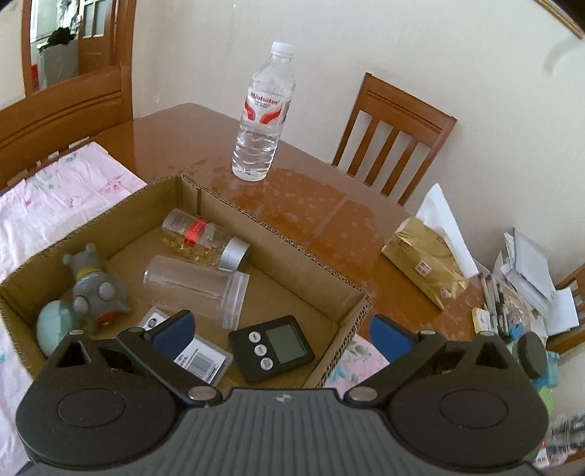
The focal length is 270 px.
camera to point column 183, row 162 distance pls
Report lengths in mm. 420 mm
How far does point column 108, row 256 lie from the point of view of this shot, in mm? 256 mm
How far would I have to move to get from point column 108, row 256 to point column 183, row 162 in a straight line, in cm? 22.9 cm
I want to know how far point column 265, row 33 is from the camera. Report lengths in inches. 36.7 in
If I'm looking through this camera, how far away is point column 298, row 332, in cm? 25.0 cm
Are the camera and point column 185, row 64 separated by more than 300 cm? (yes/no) No
